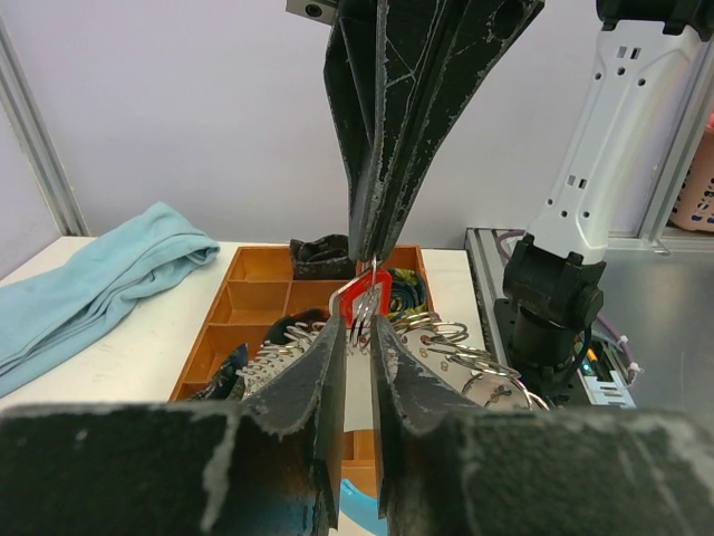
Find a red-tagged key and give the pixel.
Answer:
(363,298)

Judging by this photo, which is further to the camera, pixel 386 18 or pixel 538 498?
pixel 386 18

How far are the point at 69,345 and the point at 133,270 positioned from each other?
11.9cm

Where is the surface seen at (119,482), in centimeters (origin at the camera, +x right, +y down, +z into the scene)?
(-1.7, 1.5, 3.0)

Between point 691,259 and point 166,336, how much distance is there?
30.44 inches

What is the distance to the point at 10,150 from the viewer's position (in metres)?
0.688

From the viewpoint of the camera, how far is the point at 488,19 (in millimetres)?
113

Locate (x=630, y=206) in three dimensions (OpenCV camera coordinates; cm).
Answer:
(43.9, -10.0, 70.8)

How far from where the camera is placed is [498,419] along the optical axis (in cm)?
3.3

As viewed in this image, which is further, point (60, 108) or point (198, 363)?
point (60, 108)

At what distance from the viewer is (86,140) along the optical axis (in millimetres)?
724

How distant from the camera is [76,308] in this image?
0.528m

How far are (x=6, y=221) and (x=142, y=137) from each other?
0.816ft

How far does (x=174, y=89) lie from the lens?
669 millimetres

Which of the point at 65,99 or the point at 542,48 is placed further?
the point at 65,99

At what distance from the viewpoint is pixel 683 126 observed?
0.627 metres

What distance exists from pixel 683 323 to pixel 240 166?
0.683 m

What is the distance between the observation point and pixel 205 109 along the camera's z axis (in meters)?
0.683
